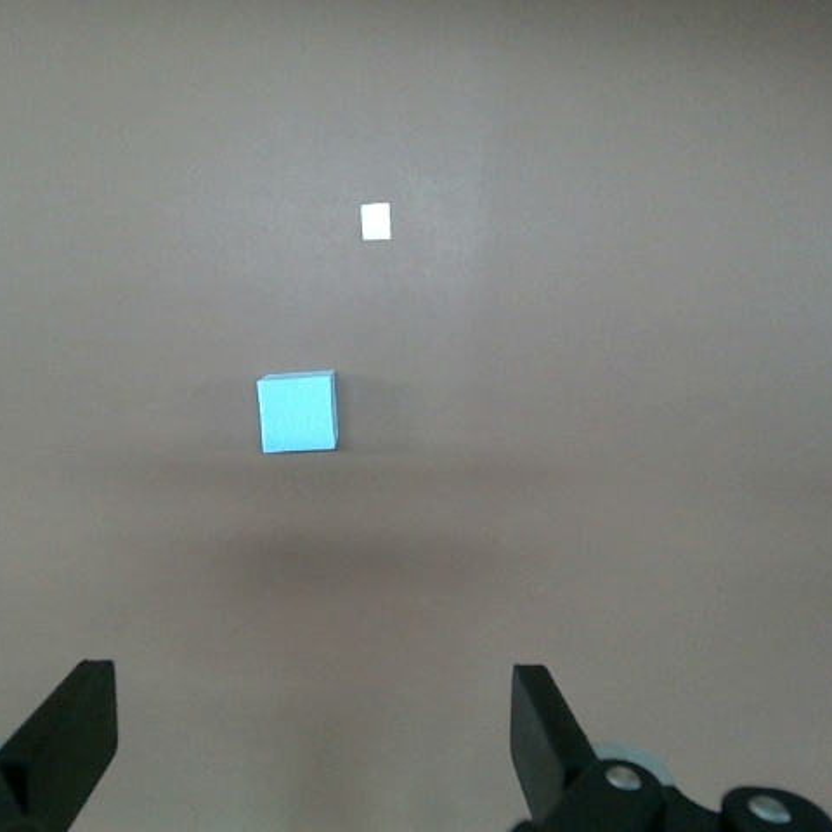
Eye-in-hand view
Which way and how far, horizontally and vertically, to line the fingers up with the blue block at (297, 413), in centimeters? Just the number. Use signs: + is left and down.
(4.0, -3.7)

Give me the range from the camera to the blue block at (297, 413). (in centimeters) Just the number.
54.5

